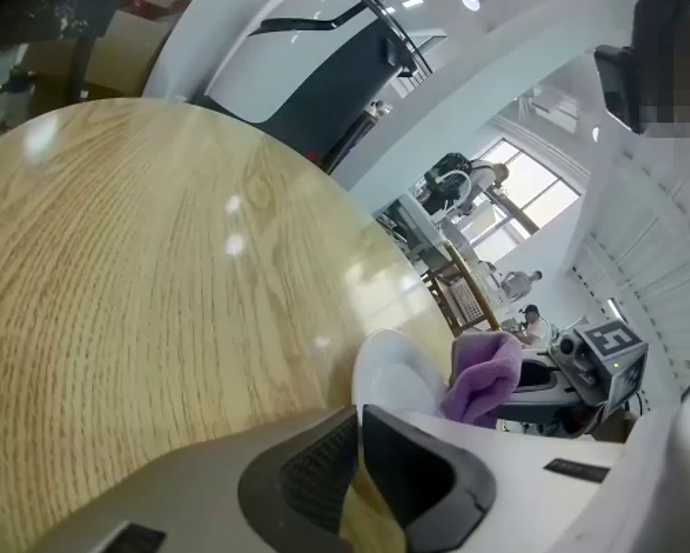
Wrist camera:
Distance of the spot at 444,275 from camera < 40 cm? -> No.
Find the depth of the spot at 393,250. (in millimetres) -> Relative to the camera, the spot at 393,250 sits at a depth of 398 mm.
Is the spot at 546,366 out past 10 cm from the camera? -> Yes.
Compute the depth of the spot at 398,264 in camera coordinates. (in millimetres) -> From where the picture was taken, the spot at 398,264 is about 369 mm away.
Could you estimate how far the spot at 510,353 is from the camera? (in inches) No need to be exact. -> In camera coordinates, the spot at 510,353 has a depth of 5 in.
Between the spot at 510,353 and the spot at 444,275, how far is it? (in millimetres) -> The vector from the spot at 444,275 to the spot at 510,353 has a length of 667 mm.
